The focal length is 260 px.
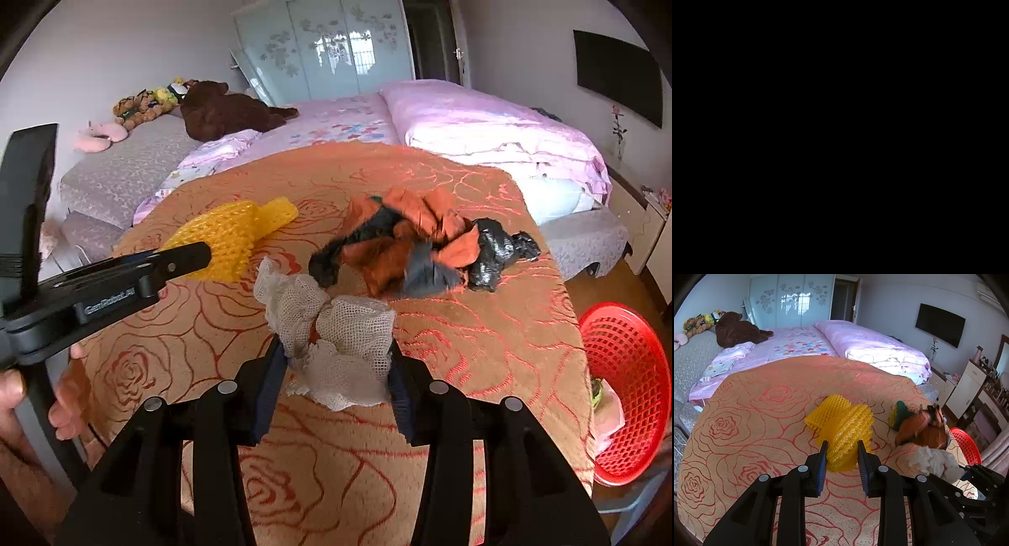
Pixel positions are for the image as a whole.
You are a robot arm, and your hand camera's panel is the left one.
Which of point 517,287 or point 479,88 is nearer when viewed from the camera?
point 517,287

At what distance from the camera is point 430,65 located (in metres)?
2.862

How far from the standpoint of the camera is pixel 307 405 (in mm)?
136

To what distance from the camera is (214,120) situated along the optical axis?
1199 millimetres

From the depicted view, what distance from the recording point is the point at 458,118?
582 millimetres

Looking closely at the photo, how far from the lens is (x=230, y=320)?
0.621 ft

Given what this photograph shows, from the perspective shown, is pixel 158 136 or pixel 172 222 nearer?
pixel 172 222

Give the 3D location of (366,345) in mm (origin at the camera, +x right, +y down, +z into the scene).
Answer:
(12, 25, 91)

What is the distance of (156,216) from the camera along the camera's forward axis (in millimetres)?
369

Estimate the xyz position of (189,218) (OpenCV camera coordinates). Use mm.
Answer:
(-210, -86, 330)

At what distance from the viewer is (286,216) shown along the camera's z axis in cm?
25.0

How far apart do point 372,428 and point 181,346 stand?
155mm

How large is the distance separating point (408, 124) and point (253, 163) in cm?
46.2

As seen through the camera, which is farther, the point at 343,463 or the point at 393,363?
the point at 343,463

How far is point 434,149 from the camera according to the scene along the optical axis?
0.596 m

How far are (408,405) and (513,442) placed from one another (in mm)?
36

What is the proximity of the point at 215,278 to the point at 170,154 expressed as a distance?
1334 millimetres
